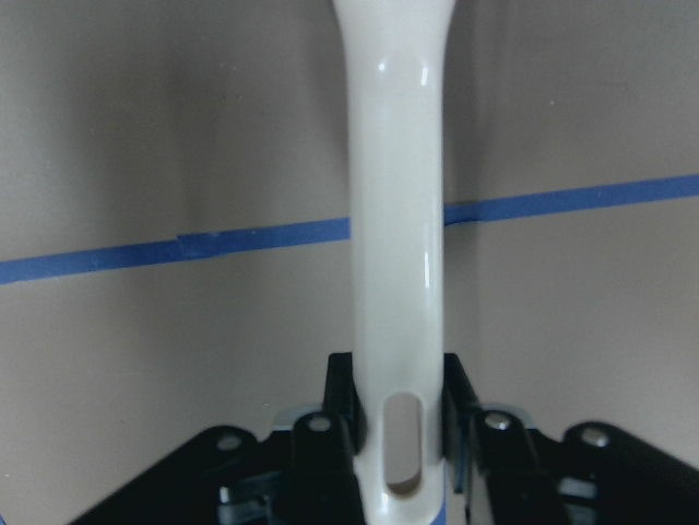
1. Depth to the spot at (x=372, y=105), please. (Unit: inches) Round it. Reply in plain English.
5 inches, roughly.
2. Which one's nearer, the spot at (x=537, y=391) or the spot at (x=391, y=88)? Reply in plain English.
Going with the spot at (x=391, y=88).
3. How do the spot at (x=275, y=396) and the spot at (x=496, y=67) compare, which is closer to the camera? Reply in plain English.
Looks like the spot at (x=496, y=67).
